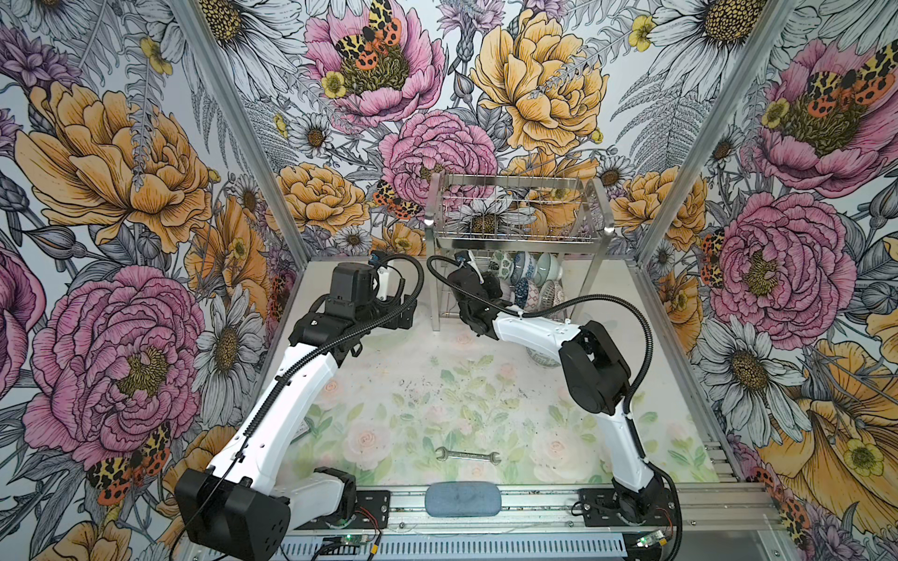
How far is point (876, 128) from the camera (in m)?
0.578
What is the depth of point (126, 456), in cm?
59.8
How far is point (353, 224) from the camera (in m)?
1.149
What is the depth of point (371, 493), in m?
0.767
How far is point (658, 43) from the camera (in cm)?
79.1
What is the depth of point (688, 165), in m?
0.989
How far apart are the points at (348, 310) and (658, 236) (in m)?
1.065
